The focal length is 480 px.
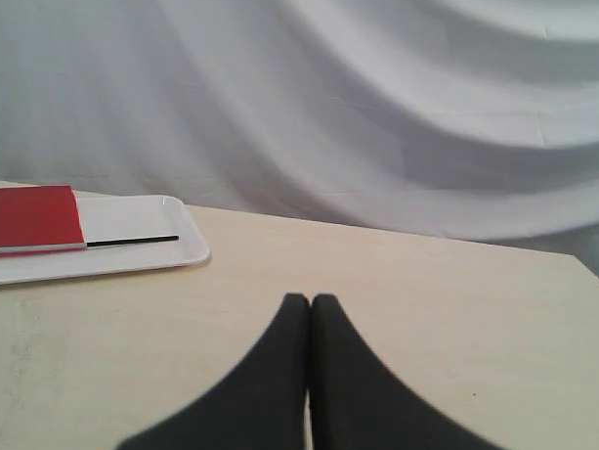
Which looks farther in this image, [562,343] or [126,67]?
[126,67]

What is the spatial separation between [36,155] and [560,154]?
138.7cm

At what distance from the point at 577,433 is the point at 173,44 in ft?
3.615

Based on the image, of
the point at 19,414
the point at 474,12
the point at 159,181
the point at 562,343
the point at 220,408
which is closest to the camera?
the point at 220,408

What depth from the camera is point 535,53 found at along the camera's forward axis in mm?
1181

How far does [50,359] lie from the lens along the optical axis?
1.319ft

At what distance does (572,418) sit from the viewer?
42.6cm

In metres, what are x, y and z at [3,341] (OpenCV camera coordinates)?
(-0.249, 0.098, 0.412)

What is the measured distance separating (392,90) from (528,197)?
0.501m

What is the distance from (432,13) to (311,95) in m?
0.343

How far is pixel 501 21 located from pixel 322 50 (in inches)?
16.86

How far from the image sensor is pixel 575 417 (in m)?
0.428

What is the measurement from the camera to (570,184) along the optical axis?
4.347ft

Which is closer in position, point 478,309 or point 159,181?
point 478,309

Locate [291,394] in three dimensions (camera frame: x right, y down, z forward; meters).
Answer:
(-0.001, 0.025, 0.073)

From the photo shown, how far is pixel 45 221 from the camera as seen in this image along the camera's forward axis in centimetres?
58.7

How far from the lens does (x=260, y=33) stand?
3.750 feet

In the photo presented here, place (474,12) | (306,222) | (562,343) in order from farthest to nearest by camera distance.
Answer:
1. (474,12)
2. (306,222)
3. (562,343)

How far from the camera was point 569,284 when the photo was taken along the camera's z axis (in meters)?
0.655

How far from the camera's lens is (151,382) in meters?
0.394

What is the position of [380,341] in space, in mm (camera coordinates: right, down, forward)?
(81, 116, 485)

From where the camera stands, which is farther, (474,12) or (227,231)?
(474,12)

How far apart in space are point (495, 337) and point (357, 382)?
49.6 cm
